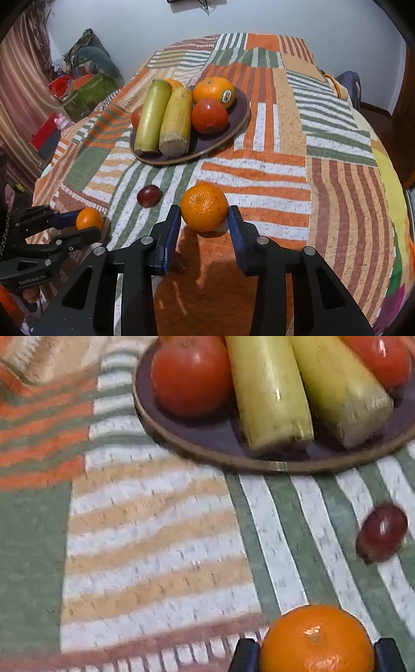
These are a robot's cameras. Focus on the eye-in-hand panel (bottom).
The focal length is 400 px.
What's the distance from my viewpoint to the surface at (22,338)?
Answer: The surface at (22,338) sits about 11.0 inches away.
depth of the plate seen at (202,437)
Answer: 8.0 inches.
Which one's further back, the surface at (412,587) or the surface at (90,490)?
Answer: I'd go with the surface at (90,490).
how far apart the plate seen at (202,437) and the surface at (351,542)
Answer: About 3.6 inches, straight-line.
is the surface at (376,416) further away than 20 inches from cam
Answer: no
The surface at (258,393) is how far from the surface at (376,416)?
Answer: approx 2.3 inches
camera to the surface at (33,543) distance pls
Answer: I'd estimate 7.3 inches.
